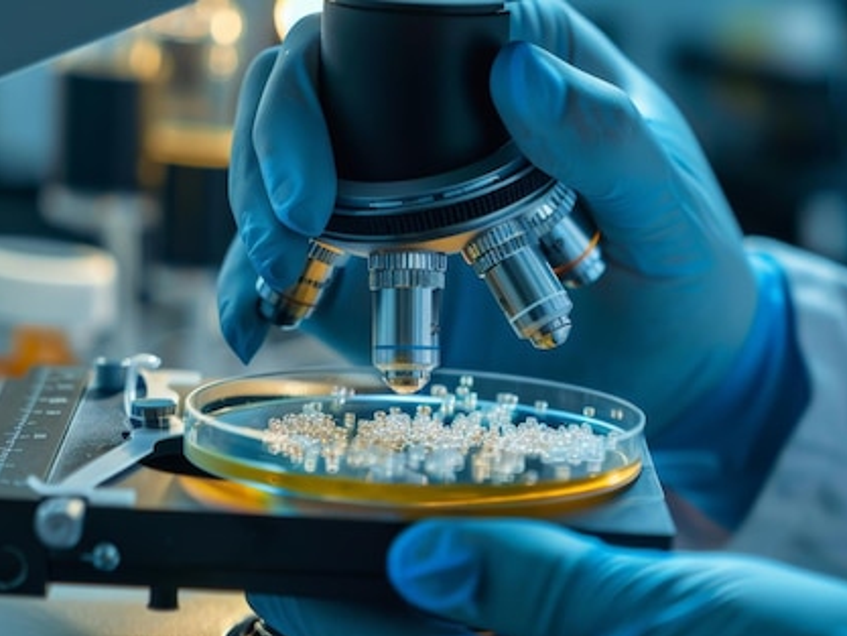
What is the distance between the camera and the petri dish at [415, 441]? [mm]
445 mm.
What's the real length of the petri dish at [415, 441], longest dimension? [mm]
90 mm.
